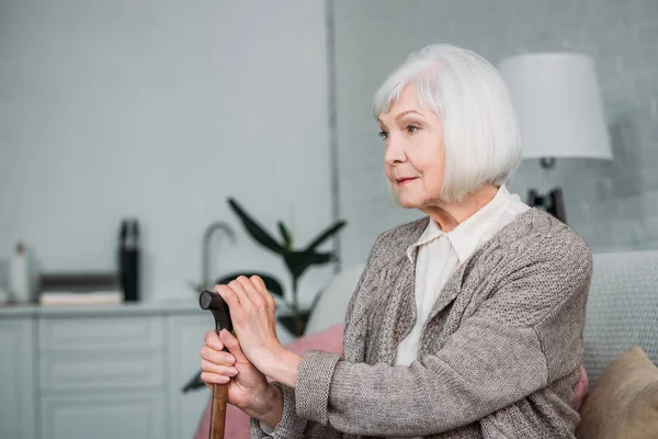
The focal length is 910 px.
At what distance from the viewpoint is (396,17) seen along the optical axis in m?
4.45

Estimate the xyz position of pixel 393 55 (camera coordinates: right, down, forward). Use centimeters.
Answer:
(31, -80, 443)

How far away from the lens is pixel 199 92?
5000mm

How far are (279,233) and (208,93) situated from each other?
86 centimetres

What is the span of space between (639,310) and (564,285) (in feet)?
1.42

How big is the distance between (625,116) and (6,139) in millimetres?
3243

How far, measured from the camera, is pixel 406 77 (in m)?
1.48

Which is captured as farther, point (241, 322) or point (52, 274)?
point (52, 274)

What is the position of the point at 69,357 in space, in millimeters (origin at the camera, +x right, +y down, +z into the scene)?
(-1234, 655, 4340)

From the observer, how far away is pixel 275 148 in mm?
5074

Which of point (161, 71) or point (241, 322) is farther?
point (161, 71)

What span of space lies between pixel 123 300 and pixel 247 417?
2561 mm

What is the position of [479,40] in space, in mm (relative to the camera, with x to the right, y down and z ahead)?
(602, -716, 3643)

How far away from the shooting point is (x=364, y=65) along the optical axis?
4.77 metres

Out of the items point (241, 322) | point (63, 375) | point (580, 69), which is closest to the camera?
point (241, 322)

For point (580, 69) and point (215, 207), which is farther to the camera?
point (215, 207)

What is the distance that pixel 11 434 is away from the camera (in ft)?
13.9

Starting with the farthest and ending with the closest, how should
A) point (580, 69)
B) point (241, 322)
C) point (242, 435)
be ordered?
point (580, 69), point (242, 435), point (241, 322)

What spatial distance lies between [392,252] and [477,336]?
393 millimetres

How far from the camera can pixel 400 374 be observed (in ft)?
4.30

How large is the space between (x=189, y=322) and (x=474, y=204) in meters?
3.09

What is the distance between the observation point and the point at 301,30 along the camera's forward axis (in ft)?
17.0

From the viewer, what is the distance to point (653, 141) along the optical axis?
277 cm
